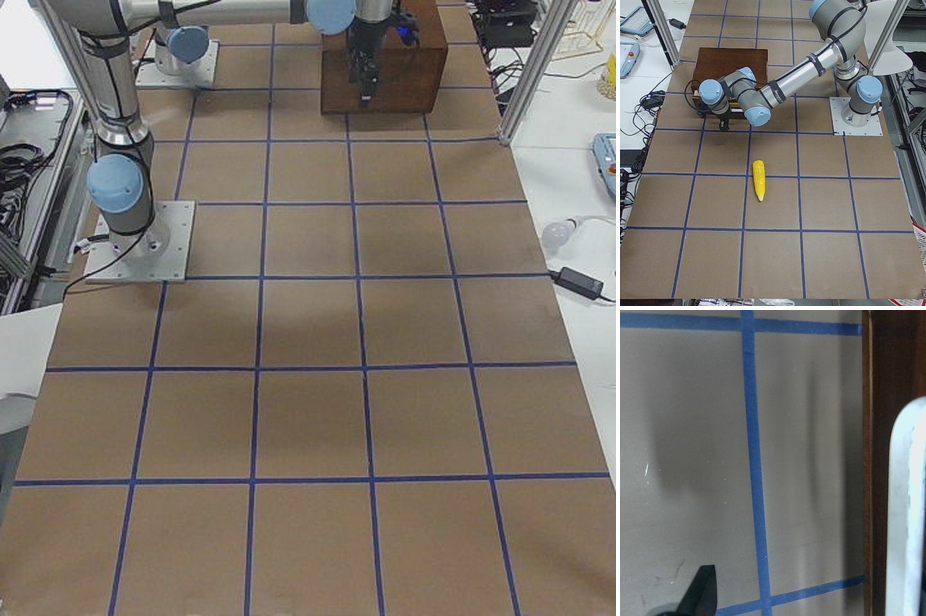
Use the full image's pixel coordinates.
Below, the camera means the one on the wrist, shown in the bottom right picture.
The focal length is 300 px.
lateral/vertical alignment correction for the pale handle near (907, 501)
1.8 in to the right; 1.7 in up
